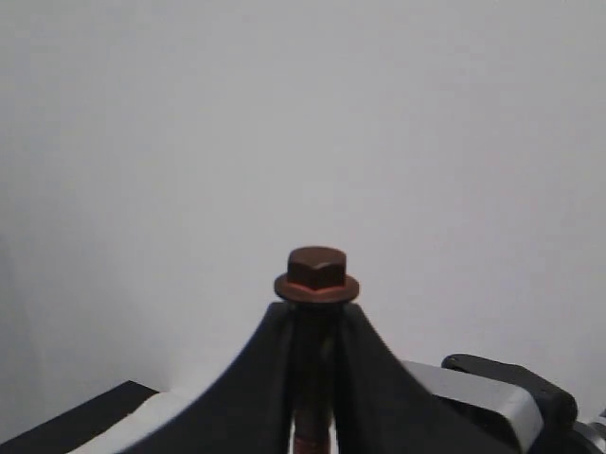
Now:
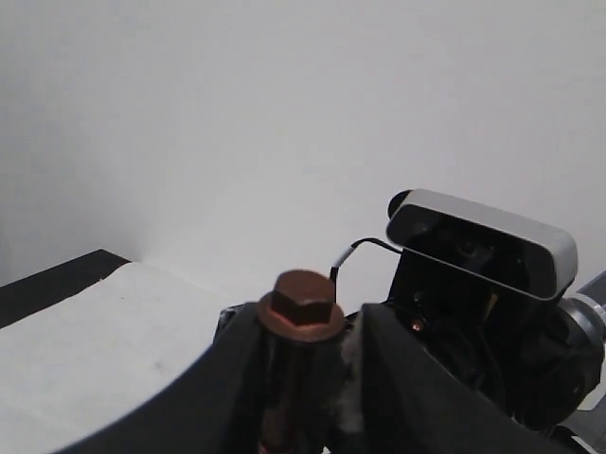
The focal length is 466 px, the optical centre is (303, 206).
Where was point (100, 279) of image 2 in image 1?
[128, 414]
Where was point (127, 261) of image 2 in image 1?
[155, 392]
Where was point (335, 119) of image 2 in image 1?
[347, 237]
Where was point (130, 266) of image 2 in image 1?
[158, 397]
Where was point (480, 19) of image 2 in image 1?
[468, 140]
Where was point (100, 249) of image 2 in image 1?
[128, 380]
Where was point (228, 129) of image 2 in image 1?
[248, 253]
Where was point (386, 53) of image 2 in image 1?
[387, 175]
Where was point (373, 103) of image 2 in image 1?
[380, 220]
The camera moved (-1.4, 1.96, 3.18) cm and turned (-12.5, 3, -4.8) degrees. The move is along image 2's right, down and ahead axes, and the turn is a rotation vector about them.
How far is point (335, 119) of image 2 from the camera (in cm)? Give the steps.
Same point in image 1: (347, 237)
Lens distortion: small
Corrected for the turn = (347, 237) rotated by (12.5, -3, 4.8) degrees = (324, 137)
Shift in y = 137 - 119 = 18 px
Pixels from centre = 137 - 206 = -69 px
Depth = (focal length · move down - pixels from centre · move ahead) / shift = (466 · 1.96 - (-69) · 3.18) / 18 = (913.36 - (-219.42)) / 18 = 1132.78 / 18 = 62.9 cm
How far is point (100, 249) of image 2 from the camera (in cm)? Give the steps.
Same point in image 1: (128, 380)
Lens distortion: small
Corrected for the turn = (128, 380) rotated by (12.5, -3, 4.8) degrees = (100, 258)
Shift in y = 258 - 249 = 9 px, too small to triangulate
Estimated depth ≈ 82.6 cm
